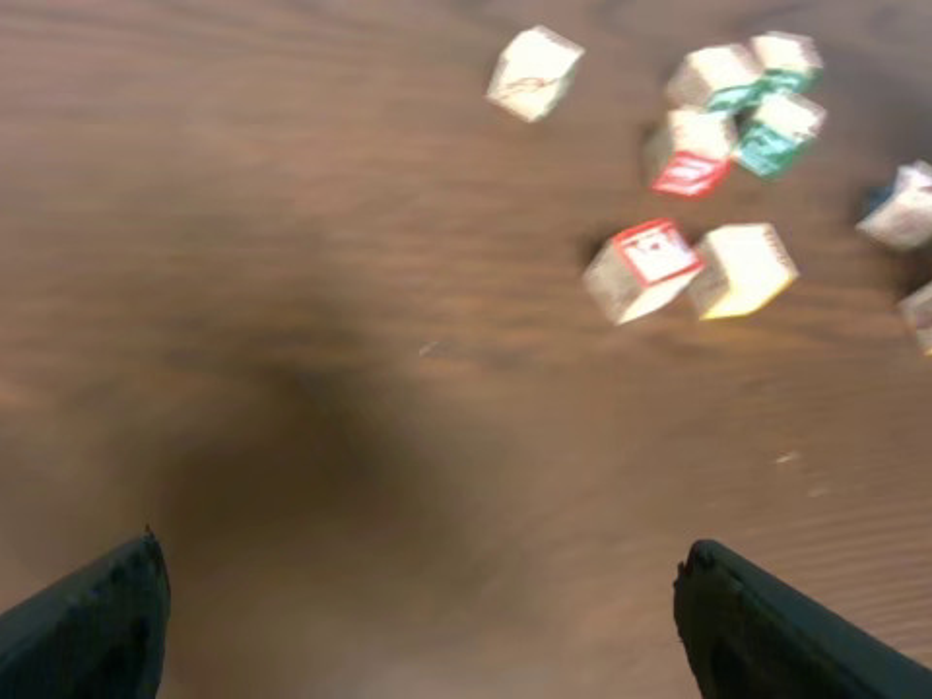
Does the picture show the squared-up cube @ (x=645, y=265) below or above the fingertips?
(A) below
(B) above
(B)
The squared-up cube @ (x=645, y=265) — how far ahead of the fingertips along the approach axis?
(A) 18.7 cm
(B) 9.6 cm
(A)
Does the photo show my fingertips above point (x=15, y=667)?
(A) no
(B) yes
(B)
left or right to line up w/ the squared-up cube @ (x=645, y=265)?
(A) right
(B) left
(A)
